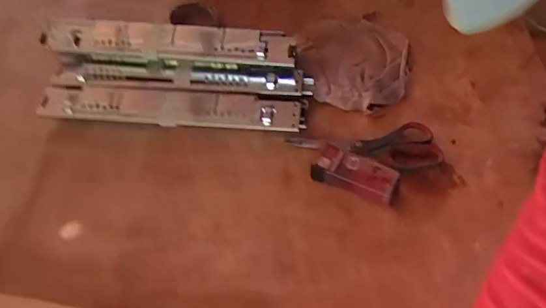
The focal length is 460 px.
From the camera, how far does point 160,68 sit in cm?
69.8

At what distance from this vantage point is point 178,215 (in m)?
0.58

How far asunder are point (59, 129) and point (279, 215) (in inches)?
13.27

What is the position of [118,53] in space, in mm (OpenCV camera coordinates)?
(-235, -152, 701)

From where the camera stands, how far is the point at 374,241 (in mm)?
552

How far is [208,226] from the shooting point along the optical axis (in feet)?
1.90

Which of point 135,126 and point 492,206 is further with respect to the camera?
point 135,126

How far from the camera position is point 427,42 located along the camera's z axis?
721 millimetres

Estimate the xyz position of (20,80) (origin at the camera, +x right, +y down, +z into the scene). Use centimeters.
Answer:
(-43.6, -12.6, 79.3)

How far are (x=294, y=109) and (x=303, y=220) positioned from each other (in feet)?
0.51

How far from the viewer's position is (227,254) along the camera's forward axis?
0.55m

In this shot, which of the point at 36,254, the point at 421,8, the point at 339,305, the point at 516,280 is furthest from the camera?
the point at 421,8

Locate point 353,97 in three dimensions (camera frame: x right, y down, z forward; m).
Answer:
(0.118, -0.083, 0.675)

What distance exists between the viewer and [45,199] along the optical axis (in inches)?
23.75

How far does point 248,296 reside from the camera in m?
0.52

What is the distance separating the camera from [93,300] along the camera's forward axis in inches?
20.53

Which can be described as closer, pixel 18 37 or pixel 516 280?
pixel 516 280

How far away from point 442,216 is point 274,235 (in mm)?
209

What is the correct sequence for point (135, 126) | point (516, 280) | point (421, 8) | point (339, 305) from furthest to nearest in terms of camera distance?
point (421, 8)
point (135, 126)
point (339, 305)
point (516, 280)

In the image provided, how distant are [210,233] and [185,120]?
16.9 centimetres

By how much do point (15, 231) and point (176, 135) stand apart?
23.5 centimetres

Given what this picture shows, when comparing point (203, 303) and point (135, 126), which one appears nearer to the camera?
point (203, 303)

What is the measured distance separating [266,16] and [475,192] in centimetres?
51.5
